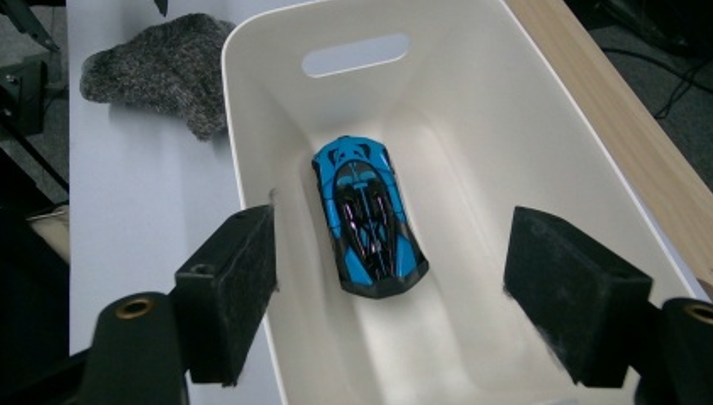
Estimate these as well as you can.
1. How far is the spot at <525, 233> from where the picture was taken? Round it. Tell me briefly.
Somewhere near 0.09 m.
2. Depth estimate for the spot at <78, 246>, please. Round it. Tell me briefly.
0.32 m, roughly.
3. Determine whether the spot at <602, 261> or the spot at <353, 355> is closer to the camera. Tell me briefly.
The spot at <602, 261> sits closer.
